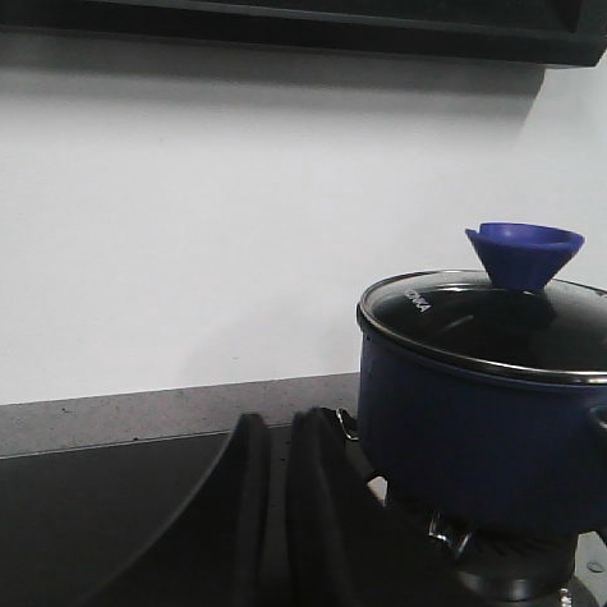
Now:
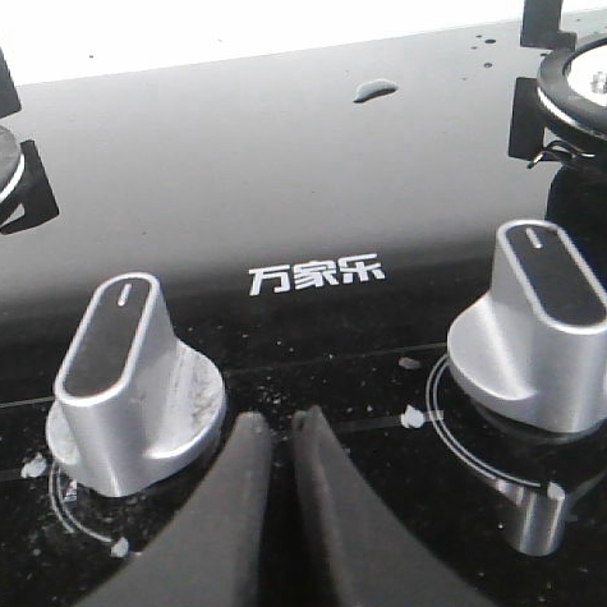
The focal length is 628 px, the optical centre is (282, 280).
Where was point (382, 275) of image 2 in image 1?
out of view
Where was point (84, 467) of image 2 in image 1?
out of view
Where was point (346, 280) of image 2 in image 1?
out of view
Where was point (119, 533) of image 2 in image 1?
out of view
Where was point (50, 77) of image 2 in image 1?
out of view
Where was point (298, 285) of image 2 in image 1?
out of view
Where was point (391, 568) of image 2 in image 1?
on the gripper
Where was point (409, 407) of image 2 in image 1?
out of view
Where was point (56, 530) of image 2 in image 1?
out of view
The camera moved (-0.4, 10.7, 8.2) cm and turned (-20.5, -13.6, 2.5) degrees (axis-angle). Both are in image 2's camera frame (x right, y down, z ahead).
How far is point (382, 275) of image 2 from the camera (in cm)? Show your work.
Match in image 1: out of view, so can't triangulate
Estimated depth ~ 22.4 cm
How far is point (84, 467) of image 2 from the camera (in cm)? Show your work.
Match in image 1: out of view, so can't triangulate
Estimated depth ~ 13.9 cm
